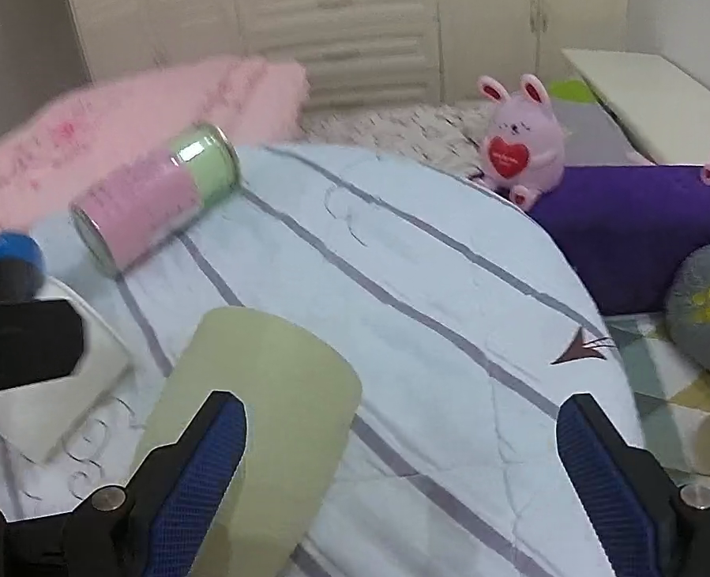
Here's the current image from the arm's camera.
Estimate how far from the lens point column 452, row 348 is. Answer in centimeters.
24.9 centimetres
What's the range from the camera to point column 225, row 16 in centimeters?
170.3 centimetres
Need depth of point column 161, row 292 from the camera. Answer in centimeters.
32.1 centimetres
Of point column 420, row 437 and point column 136, row 373, which one is farther from the camera?
point column 136, row 373
Check which of point column 280, row 148 and point column 282, row 260 is farther from the camera.
point column 280, row 148
